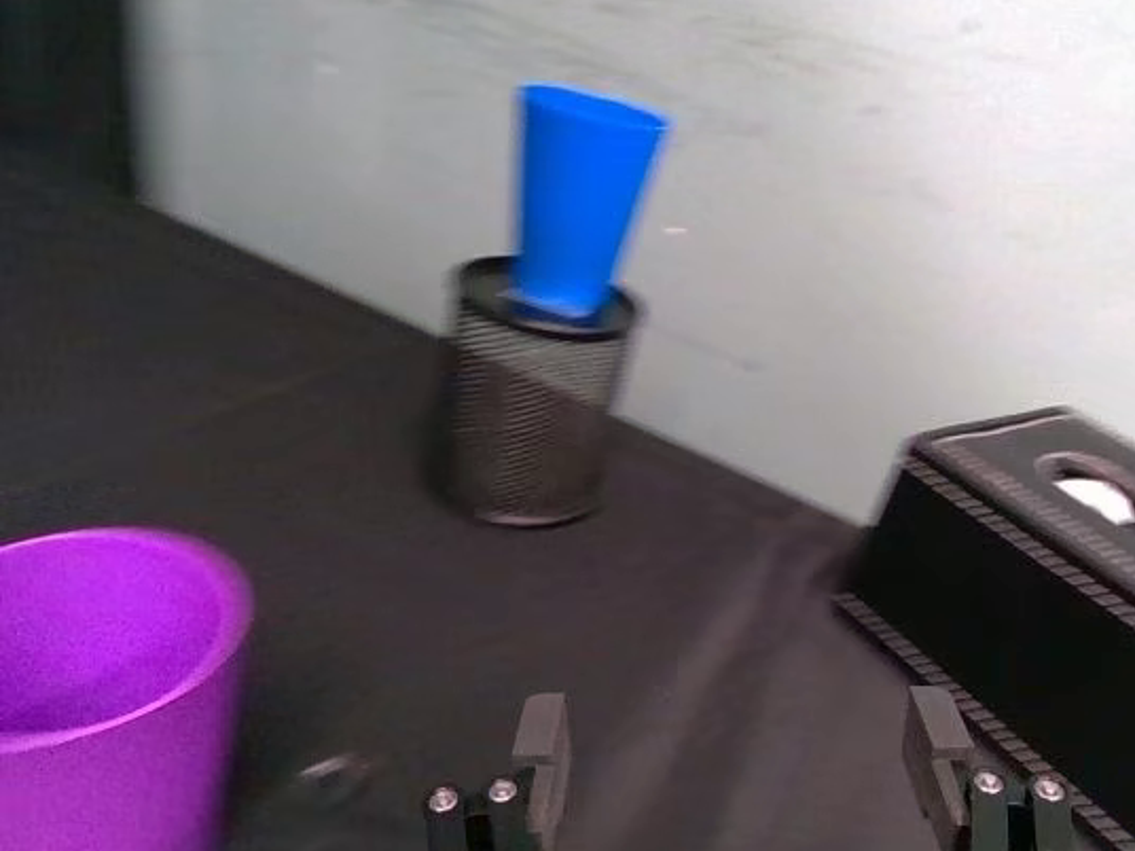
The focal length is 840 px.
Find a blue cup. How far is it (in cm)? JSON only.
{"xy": [589, 147], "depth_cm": 32.1}
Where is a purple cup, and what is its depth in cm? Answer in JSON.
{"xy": [123, 623], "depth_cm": 20.6}
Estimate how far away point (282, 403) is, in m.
0.415
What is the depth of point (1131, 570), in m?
0.283
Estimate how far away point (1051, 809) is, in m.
0.133
